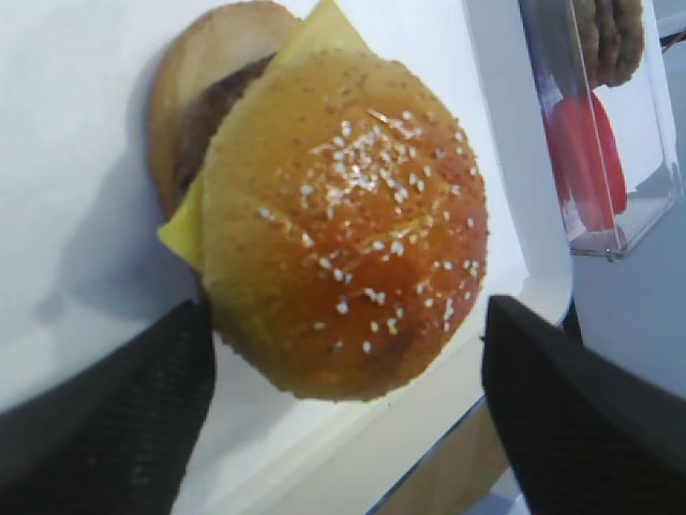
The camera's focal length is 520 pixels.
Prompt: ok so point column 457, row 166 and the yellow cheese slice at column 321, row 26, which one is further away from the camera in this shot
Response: The yellow cheese slice at column 321, row 26

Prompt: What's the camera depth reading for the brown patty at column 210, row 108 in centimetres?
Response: 13.1 centimeters

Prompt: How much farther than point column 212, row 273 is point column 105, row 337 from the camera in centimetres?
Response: 3.3 centimeters

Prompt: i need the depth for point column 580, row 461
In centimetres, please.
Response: 7.8 centimeters

